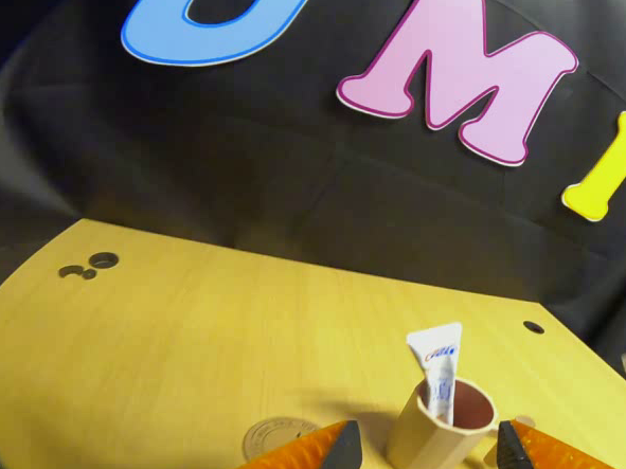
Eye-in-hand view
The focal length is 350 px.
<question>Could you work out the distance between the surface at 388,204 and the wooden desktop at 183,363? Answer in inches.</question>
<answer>16.3</answer>
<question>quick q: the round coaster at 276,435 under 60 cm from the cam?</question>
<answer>Yes</answer>
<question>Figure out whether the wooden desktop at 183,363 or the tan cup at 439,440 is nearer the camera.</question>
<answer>tan cup</answer>
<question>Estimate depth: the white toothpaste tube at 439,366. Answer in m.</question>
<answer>0.222</answer>
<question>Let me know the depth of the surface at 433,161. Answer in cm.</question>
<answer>51.8</answer>
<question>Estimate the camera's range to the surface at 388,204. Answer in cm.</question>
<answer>56.2</answer>
